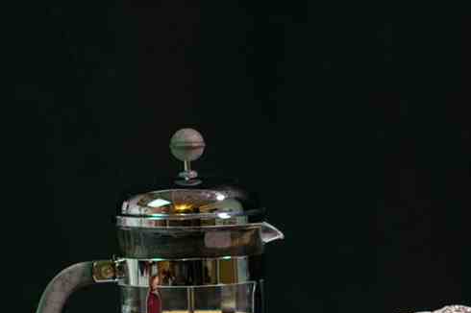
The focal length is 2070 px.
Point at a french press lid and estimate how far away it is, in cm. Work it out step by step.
Position in the image: (191, 213)
Opposite edges: (116, 217), (262, 211)
Apparent size = sqrt((262 - 116)^2 + (217 - 211)^2) = 146 px
Actual size: about 9.3 cm
Distance = focal length * actual size / apparent size = 2070 * 9.3 / 146 = 131.9 cm
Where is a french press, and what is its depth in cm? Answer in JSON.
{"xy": [184, 310], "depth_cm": 132.8}
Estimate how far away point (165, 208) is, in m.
1.305
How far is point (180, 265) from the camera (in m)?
1.317
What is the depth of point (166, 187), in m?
1.318
